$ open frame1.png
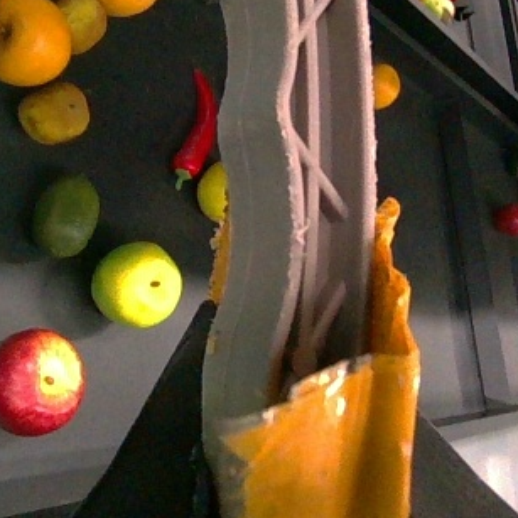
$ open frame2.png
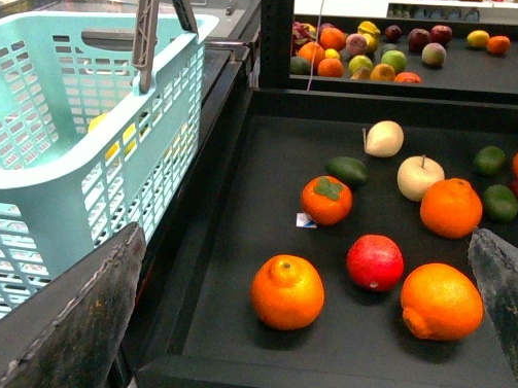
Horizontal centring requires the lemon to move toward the left.
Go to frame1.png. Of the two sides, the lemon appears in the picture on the left.
